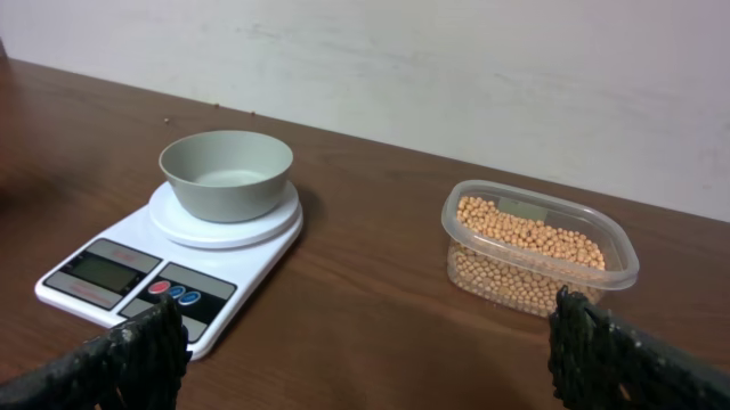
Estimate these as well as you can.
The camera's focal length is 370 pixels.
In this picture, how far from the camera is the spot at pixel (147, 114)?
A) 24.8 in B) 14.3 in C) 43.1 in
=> A
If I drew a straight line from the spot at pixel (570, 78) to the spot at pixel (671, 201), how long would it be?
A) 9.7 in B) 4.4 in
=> A
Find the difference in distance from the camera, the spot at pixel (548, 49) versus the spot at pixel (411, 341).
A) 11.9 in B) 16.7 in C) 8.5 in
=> C
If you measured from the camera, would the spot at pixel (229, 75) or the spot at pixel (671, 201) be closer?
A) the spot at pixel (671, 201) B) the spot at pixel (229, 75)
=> A
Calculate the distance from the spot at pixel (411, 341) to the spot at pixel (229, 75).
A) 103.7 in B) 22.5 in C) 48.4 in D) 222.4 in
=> B
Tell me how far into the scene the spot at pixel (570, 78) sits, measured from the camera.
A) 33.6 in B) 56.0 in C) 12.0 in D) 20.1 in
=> D
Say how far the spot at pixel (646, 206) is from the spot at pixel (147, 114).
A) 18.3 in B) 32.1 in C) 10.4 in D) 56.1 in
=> B
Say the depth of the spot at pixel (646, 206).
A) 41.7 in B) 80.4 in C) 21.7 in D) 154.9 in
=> C
